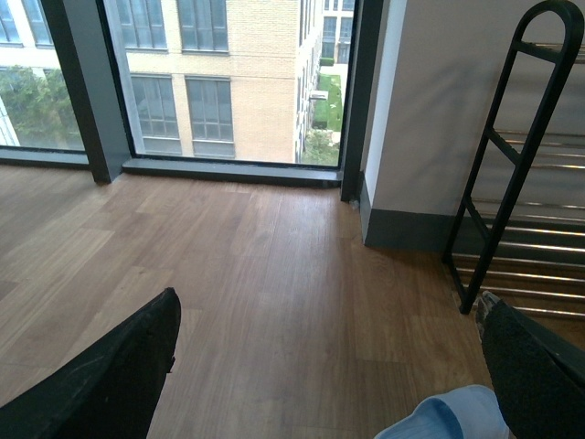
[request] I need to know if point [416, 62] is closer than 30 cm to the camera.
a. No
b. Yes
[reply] a.
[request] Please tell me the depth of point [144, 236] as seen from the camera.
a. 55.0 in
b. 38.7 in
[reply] b.
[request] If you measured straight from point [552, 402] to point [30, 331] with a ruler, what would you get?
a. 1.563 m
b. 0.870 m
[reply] b.
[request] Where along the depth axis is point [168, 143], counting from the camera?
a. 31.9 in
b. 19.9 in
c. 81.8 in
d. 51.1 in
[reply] d.
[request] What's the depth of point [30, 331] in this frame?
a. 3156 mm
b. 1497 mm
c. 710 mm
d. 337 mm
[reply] c.
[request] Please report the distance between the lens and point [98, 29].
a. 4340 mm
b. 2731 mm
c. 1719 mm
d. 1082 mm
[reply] d.
